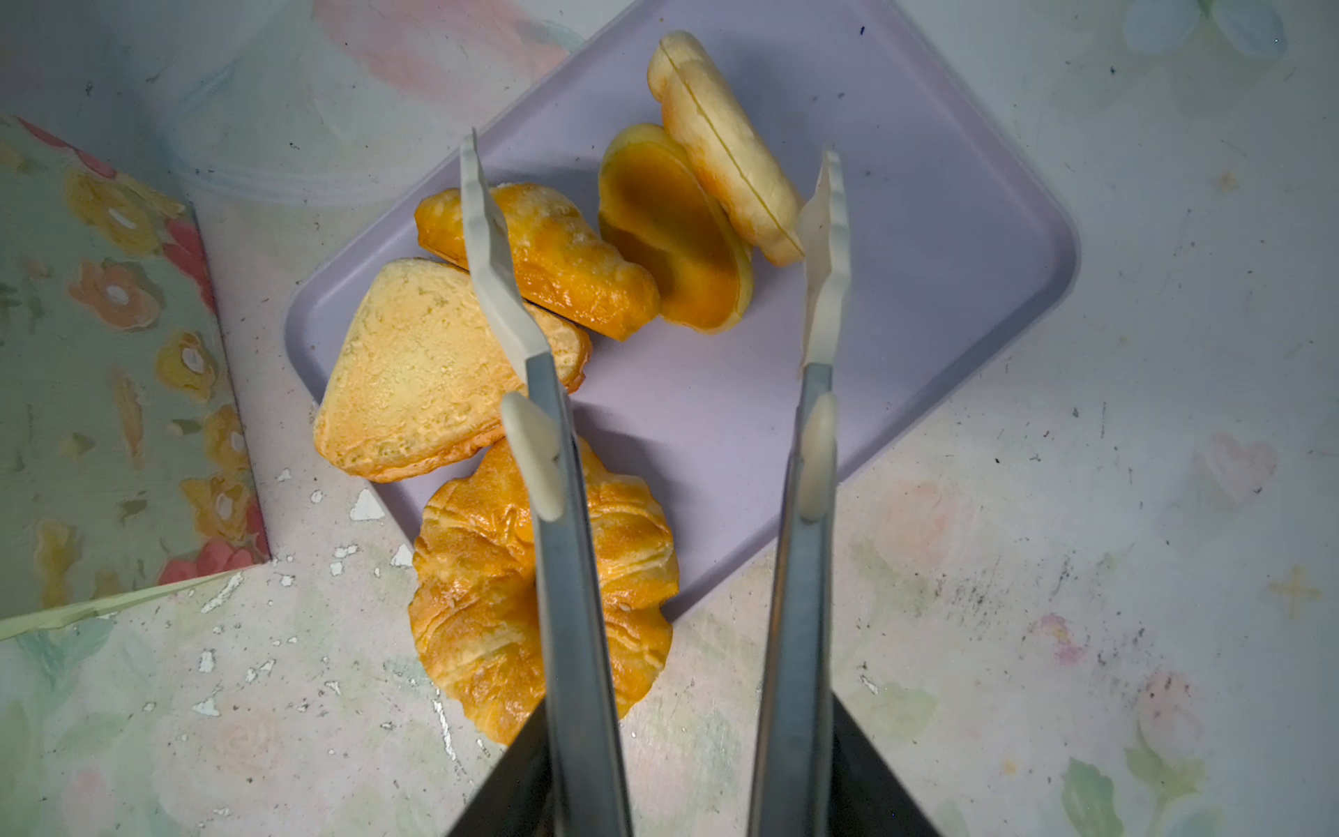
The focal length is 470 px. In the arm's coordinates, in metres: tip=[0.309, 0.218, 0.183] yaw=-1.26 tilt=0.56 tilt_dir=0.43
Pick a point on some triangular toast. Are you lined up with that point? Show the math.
Triangular toast: at (420, 370)
Going straight down, the gripper lands at: (698, 564)
Error right in the image ≈ -0.131 m
Error up in the image ≈ 0.092 m
Image right, in the arm's axes = (cos(yaw), sin(yaw)) = (cos(-1.26), sin(-1.26)) = (0.306, -0.952)
Image up, in the arm's axes = (-sin(yaw), cos(yaw)) = (0.952, 0.306)
Move = error right * image right + error up * image up = -0.131 * (0.306, -0.952) + 0.092 * (0.952, 0.306) = (0.047, 0.153) m
New position = tip + move = (0.309, 0.218) + (0.047, 0.153) = (0.356, 0.371) m
Length of the move = sqrt(0.047^2 + 0.153^2) = 0.160 m
Lined up (within 0.02 m)? 0.160 >= 0.02, so no
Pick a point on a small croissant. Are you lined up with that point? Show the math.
Small croissant: at (539, 260)
Going straight down, the gripper lands at: (698, 564)
Error right in the image ≈ -0.065 m
Error up in the image ≈ 0.130 m
Image right, in the arm's axes = (cos(yaw), sin(yaw)) = (cos(-1.26), sin(-1.26)) = (0.306, -0.952)
Image up, in the arm's axes = (-sin(yaw), cos(yaw)) = (0.952, 0.306)
Move = error right * image right + error up * image up = -0.065 * (0.306, -0.952) + 0.130 * (0.952, 0.306) = (0.104, 0.102) m
New position = tip + move = (0.309, 0.218) + (0.104, 0.102) = (0.413, 0.320) m
Length of the move = sqrt(0.104^2 + 0.102^2) = 0.146 m
Lined up (within 0.02 m)? 0.146 >= 0.02, so no
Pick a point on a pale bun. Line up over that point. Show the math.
Pale bun: at (724, 144)
Going straight down, the gripper lands at: (698, 564)
Error right in the image ≈ 0.013 m
Error up in the image ≈ 0.160 m
Image right, in the arm's axes = (cos(yaw), sin(yaw)) = (cos(-1.26), sin(-1.26)) = (0.306, -0.952)
Image up, in the arm's axes = (-sin(yaw), cos(yaw)) = (0.952, 0.306)
Move = error right * image right + error up * image up = 0.013 * (0.306, -0.952) + 0.160 * (0.952, 0.306) = (0.156, 0.037) m
New position = tip + move = (0.309, 0.218) + (0.156, 0.037) = (0.465, 0.255) m
Length of the move = sqrt(0.156^2 + 0.037^2) = 0.160 m
Already lined up (within 0.02 m)? 0.160 >= 0.02, so no
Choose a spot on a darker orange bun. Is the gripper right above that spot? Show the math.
Darker orange bun: at (673, 231)
Going straight down, the gripper lands at: (698, 564)
Error right in the image ≈ -0.009 m
Error up in the image ≈ 0.150 m
Image right, in the arm's axes = (cos(yaw), sin(yaw)) = (cos(-1.26), sin(-1.26)) = (0.306, -0.952)
Image up, in the arm's axes = (-sin(yaw), cos(yaw)) = (0.952, 0.306)
Move = error right * image right + error up * image up = -0.009 * (0.306, -0.952) + 0.150 * (0.952, 0.306) = (0.140, 0.054) m
New position = tip + move = (0.309, 0.218) + (0.140, 0.054) = (0.449, 0.272) m
Length of the move = sqrt(0.140^2 + 0.054^2) = 0.150 m
Lined up (within 0.02 m)? 0.150 >= 0.02, so no
